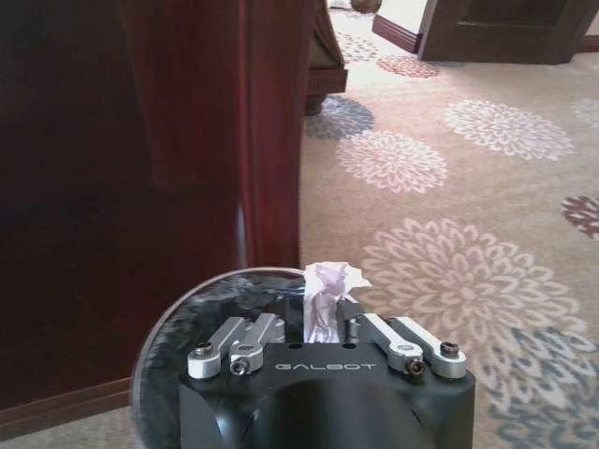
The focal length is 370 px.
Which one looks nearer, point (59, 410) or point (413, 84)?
point (59, 410)

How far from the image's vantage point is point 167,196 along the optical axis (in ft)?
2.507

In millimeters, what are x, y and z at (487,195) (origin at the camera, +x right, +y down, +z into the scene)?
(512, -80, 974)

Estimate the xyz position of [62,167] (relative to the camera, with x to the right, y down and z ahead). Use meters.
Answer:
(-0.442, -0.110, 0.685)

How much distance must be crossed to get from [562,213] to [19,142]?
122.6cm

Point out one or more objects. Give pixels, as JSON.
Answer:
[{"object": "crumpled white paper scrap", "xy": [329, 279]}]

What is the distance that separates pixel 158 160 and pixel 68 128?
0.533 feet

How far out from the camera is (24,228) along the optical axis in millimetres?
670

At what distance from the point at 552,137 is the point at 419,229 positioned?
2.641 ft

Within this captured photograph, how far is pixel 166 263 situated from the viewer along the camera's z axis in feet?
2.103

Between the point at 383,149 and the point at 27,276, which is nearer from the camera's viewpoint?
the point at 27,276

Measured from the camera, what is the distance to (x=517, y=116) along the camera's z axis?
1.375m

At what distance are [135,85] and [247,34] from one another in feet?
1.347

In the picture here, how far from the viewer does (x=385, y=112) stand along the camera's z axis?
4.279 feet

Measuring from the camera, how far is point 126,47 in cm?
60.1

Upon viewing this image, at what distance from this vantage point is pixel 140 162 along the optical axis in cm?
72.9

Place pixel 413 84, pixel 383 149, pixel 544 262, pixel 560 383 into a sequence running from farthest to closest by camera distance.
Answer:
pixel 413 84 > pixel 383 149 > pixel 544 262 > pixel 560 383

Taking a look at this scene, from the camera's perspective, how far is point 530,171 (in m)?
1.086
